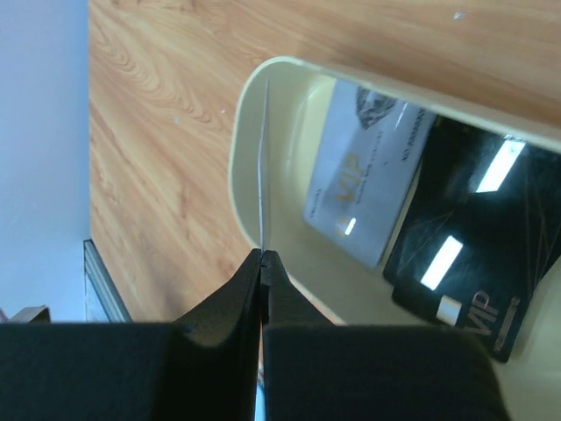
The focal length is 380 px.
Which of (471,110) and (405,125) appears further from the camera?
(405,125)

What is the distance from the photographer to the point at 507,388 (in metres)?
0.143

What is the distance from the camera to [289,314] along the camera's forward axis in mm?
82

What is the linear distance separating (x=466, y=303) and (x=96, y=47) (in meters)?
0.541

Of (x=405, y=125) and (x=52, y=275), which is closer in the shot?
(x=405, y=125)

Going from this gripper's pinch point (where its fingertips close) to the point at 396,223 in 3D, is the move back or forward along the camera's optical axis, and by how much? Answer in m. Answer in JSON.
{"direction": "forward", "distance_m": 0.027}

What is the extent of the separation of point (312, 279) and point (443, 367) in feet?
0.561

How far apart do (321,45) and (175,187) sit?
0.745 ft

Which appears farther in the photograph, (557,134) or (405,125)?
(405,125)

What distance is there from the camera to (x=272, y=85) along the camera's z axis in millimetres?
194

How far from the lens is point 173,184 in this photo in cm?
38.3

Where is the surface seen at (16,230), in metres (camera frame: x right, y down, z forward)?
(-0.460, 0.034, 0.649)

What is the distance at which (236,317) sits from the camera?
8.0 centimetres

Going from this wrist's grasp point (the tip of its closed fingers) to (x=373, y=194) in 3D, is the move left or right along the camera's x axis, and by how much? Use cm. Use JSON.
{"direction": "right", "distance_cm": 5.1}

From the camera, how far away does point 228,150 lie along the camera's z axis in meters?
0.295

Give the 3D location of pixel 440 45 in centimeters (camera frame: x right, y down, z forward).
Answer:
(6.7, -7.0, 15.7)

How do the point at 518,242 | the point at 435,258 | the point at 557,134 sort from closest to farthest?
the point at 557,134
the point at 518,242
the point at 435,258

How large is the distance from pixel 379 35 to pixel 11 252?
0.735 metres

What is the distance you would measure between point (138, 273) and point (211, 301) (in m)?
0.464

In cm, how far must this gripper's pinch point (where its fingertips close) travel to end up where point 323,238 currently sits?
7.1

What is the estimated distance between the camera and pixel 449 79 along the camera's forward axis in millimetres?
157

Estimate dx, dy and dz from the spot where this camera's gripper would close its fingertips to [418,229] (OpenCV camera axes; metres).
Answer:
(0.067, -0.010, 0.017)

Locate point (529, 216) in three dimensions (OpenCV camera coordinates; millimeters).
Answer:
(88, 2, 132)

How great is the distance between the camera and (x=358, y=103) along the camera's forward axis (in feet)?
0.589

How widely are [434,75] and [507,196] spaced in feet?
0.200

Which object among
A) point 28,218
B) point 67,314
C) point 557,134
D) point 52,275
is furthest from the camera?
point 67,314

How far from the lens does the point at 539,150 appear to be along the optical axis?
126 mm
